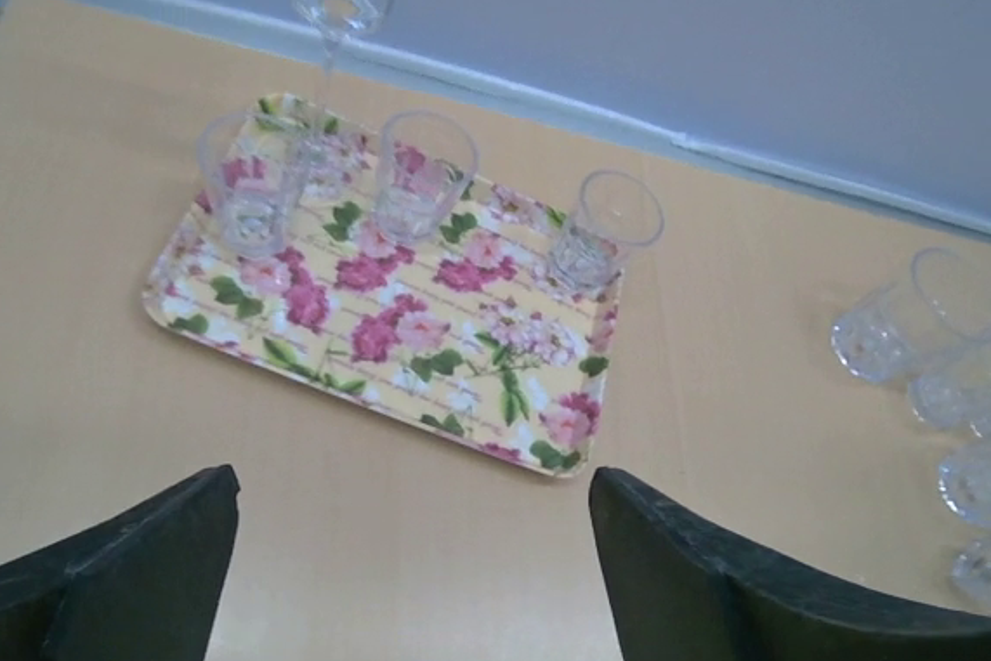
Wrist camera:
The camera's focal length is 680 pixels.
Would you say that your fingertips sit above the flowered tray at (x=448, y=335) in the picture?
no

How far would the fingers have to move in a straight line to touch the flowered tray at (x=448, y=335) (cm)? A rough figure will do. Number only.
32

